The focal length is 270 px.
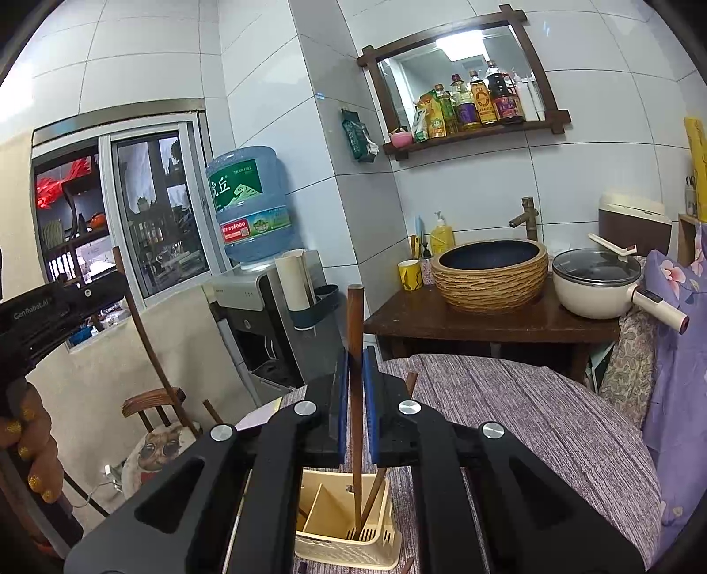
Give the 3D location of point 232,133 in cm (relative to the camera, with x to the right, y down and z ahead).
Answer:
(-55.1, -69.2, 100.2)

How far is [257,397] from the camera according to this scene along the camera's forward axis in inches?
42.68

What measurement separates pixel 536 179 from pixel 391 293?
2.379 feet

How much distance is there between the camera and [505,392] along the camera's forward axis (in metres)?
0.417

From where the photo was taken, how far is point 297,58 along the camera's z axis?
68.8 cm

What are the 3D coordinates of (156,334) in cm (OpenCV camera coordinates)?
(-69.9, 17.3, 76.8)

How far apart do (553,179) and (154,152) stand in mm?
1545

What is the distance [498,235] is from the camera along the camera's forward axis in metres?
0.946

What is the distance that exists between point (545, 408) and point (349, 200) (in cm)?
79.2

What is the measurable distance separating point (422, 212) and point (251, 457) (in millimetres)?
1142

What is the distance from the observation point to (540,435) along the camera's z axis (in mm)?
298

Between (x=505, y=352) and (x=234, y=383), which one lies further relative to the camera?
(x=234, y=383)

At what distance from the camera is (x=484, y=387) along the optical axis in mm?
450

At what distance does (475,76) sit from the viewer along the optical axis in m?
0.694

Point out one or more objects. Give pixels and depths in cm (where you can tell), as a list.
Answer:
- dark side table (486, 322): 66.8 cm
- white pot (592, 283)
- purple striped cloth (508, 420)

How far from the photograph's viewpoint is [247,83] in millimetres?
848

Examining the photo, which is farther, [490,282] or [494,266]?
[494,266]

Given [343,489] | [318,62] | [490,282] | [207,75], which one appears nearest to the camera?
[343,489]
